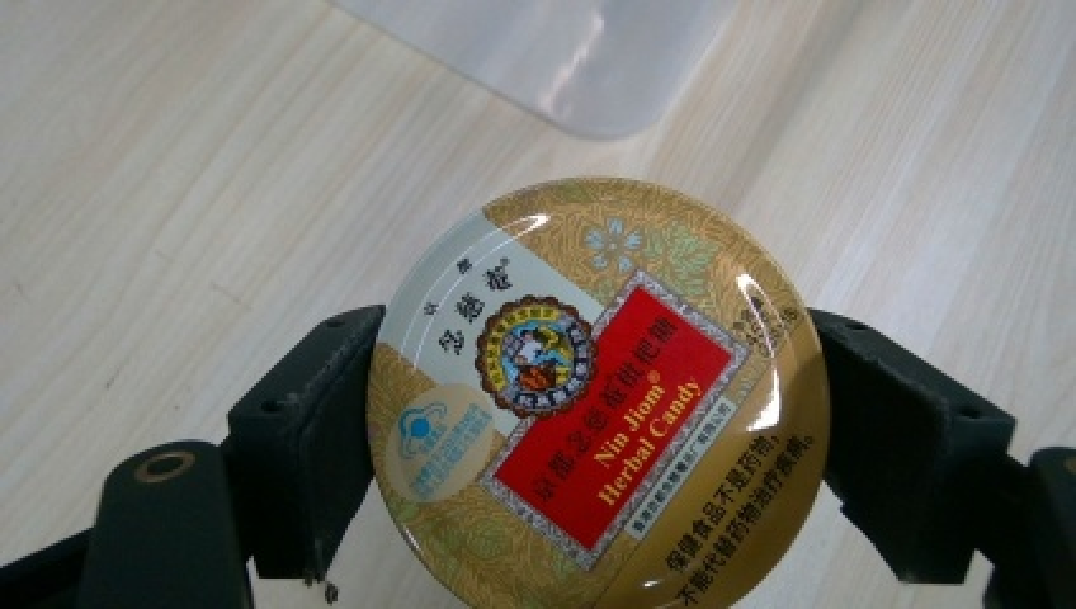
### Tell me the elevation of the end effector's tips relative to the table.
3.2 in.

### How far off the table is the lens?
7.5 in.

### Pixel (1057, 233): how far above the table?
0.0 in.

